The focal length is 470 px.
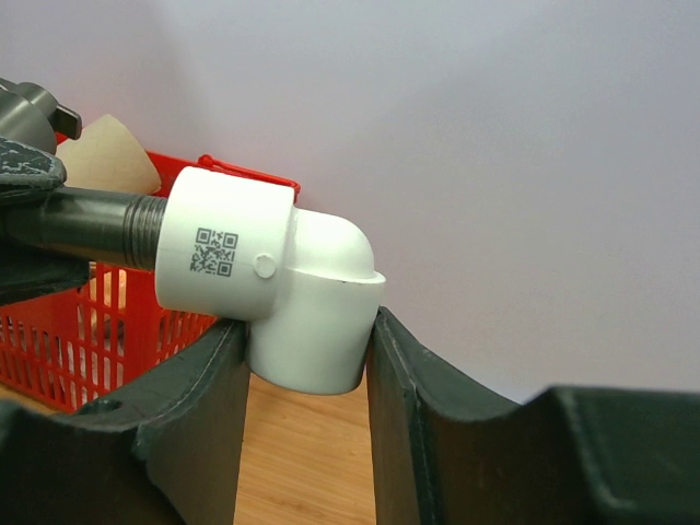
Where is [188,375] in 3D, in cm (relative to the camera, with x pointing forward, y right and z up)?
(8.7, -3.1, -2.2)

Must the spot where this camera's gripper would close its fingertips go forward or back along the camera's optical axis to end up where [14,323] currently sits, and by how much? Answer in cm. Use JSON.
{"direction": "forward", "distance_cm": 28.1}

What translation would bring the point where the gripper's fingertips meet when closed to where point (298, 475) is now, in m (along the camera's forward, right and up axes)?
(0.328, -0.033, -0.200)

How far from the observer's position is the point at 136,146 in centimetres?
56.6

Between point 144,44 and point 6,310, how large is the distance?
1.346ft

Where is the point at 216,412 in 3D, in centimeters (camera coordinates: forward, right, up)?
(9.1, -2.6, -3.0)

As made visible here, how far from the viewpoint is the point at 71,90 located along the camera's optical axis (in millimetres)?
672

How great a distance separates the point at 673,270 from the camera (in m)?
0.591

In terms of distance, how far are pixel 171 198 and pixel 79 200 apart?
0.086 feet

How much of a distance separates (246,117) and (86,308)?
1.160 ft

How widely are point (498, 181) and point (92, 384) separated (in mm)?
510

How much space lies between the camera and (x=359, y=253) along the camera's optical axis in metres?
0.115

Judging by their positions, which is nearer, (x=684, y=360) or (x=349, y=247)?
(x=349, y=247)

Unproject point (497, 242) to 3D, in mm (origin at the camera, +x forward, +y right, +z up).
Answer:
(620, 187, 26)

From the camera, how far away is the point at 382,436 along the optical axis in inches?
4.11

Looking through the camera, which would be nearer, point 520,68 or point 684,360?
point 520,68

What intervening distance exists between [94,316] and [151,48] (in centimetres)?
42.2

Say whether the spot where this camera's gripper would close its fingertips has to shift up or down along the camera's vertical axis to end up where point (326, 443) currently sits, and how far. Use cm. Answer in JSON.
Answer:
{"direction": "down", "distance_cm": 18.6}

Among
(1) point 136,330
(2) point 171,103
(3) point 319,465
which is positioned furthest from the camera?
(2) point 171,103

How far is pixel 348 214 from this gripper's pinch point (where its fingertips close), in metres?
0.507

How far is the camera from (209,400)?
0.277ft

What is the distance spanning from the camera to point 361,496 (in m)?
0.473

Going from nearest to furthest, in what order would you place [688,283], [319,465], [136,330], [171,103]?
[136,330] < [319,465] < [688,283] < [171,103]

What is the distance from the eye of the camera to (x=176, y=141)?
0.665 meters

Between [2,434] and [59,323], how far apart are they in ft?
1.475

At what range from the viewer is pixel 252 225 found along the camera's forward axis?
0.343 feet
